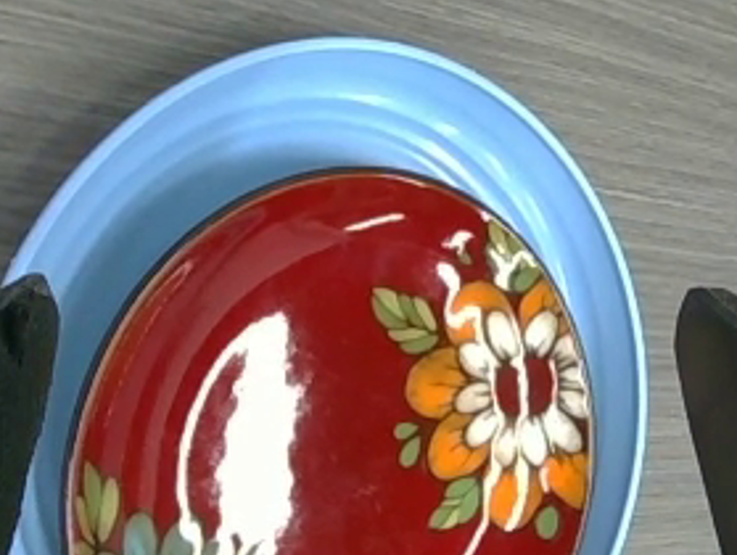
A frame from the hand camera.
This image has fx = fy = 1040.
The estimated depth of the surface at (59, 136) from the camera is 259 millimeters.
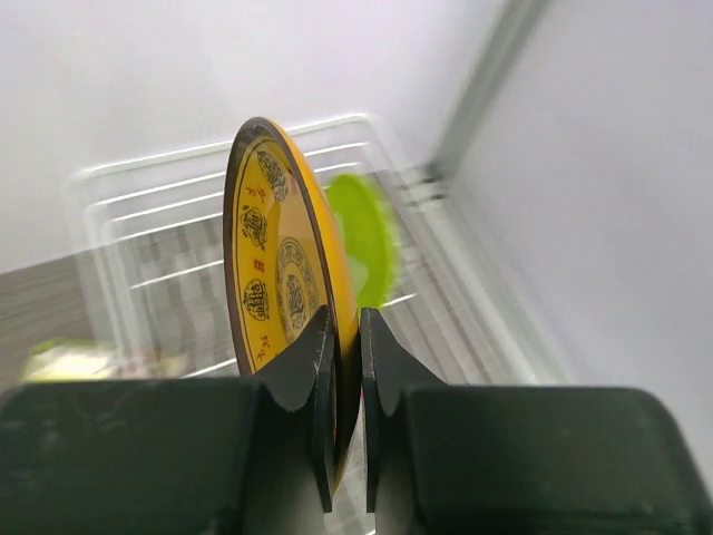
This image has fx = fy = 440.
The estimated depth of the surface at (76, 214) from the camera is 428 millimeters.
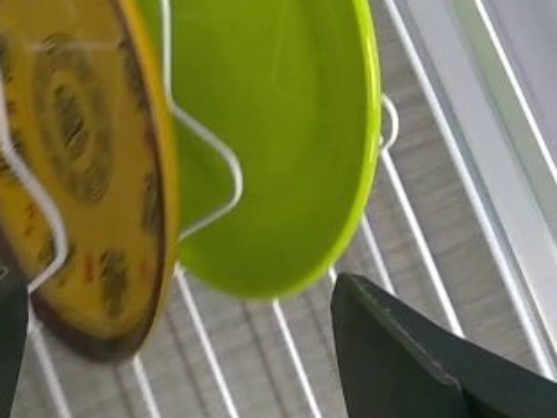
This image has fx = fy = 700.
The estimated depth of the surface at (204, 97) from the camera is 242 millimeters.
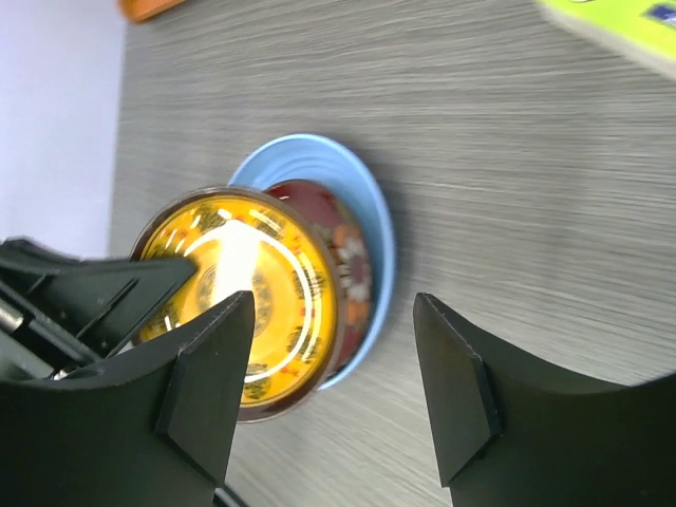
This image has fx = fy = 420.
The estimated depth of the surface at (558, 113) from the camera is 222 millimeters.
